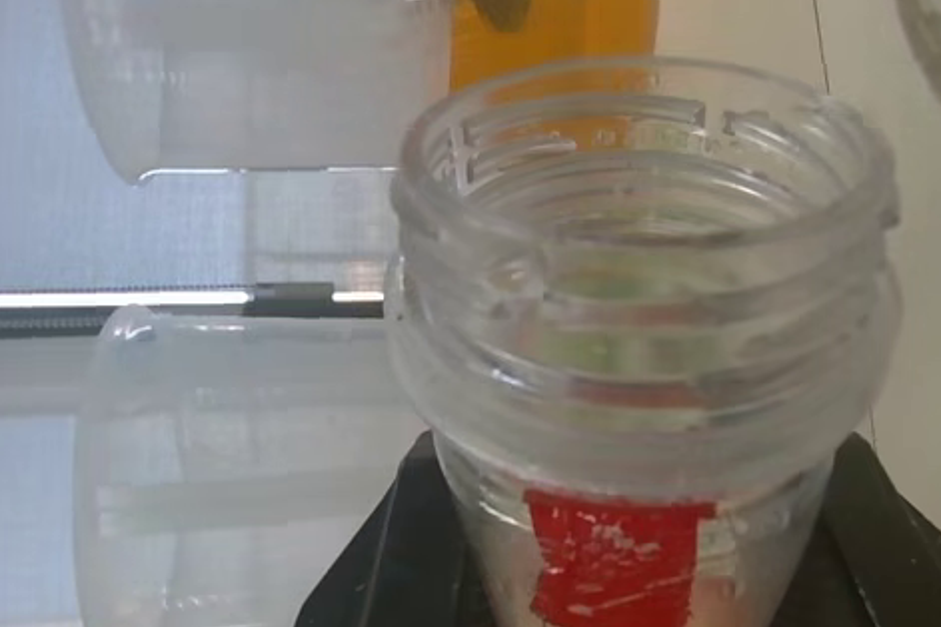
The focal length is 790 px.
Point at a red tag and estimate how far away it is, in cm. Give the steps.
Position in the image: (616, 580)
Endpoints: (543, 563), (695, 574)
Apparent span = √((695 - 543)² + (574 - 563)²) = 152 px
Real span ≈ 1.2 cm
Depth = focal length · real span / apparent span = 790 · 1.2 / 152 = 6.2 cm
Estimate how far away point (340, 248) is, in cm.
79.4
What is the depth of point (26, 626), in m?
0.716
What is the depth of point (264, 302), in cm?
76.7
